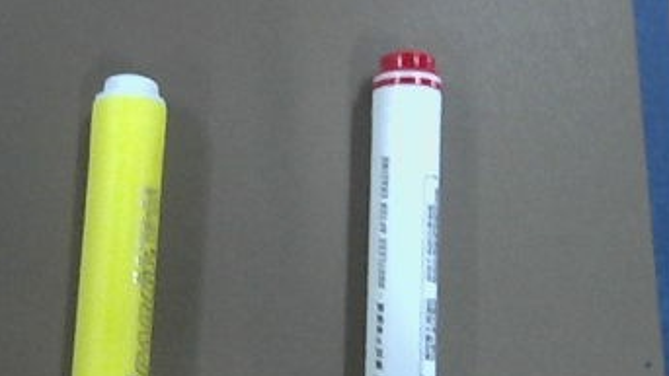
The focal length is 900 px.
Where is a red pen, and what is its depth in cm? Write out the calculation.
Location: (400, 328)
Opposite edges: (366, 342), (436, 343)
Span in pixels = √((436 − 366)² + (343 − 342)²) = 70 px
Actual span ≈ 1.4 cm
Depth = focal length × actual span / span in pixels = 900 × 1.4 / 70 = 18.0 cm
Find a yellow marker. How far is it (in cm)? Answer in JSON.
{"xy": [121, 347], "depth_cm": 17.6}
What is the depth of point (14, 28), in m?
0.195
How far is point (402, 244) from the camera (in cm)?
18.4
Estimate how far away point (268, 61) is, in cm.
20.2
